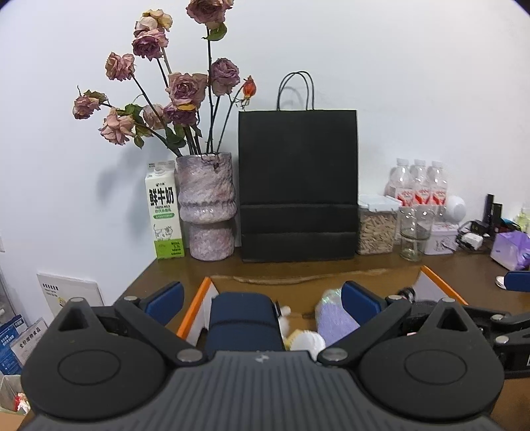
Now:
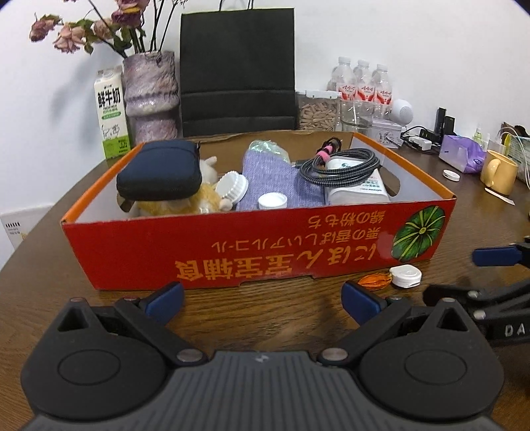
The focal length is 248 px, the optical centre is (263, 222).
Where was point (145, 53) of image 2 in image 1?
[201, 156]
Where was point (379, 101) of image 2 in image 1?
[434, 202]
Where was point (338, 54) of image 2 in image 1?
[396, 154]
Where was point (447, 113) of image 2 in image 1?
[495, 200]
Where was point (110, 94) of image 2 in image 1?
[163, 193]
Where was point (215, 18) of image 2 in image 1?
[275, 118]
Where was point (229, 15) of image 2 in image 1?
[289, 116]
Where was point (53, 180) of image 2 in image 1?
[98, 259]
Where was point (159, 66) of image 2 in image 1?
[216, 171]
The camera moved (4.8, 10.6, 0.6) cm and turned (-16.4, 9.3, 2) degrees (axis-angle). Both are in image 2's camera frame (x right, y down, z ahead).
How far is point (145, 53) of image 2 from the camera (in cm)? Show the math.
In image 1: (201, 156)
Lens distortion: too large to triangulate
Depth by eye ≈ 40.4 cm
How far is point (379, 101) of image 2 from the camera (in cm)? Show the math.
In image 1: (434, 202)
Lens distortion: too large to triangulate
Depth by eye ≈ 59.2 cm
